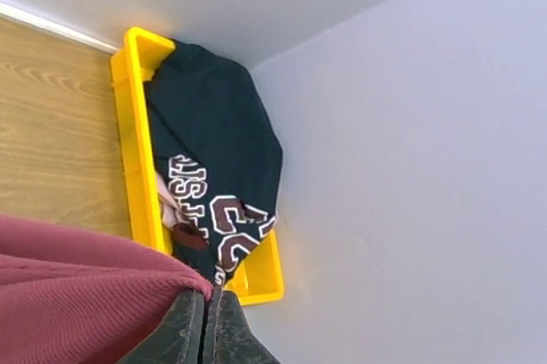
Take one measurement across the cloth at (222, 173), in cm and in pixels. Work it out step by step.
Real size ~ 31.3 cm
Opposite edges: (194, 46), (241, 258)
Size in pixels = sqrt((241 - 194)**2 + (258 - 46)**2) = 217 px
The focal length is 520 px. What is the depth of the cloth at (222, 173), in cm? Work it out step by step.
Depth = focal length * real size / size in pixels = 520 * 31.3 / 217 = 75.0 cm
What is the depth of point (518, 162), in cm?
61.2
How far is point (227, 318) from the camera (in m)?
0.12
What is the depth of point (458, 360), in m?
0.66
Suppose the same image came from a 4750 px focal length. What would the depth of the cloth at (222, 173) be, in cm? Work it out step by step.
Depth = focal length * real size / size in pixels = 4750 * 31.3 / 217 = 685.1 cm
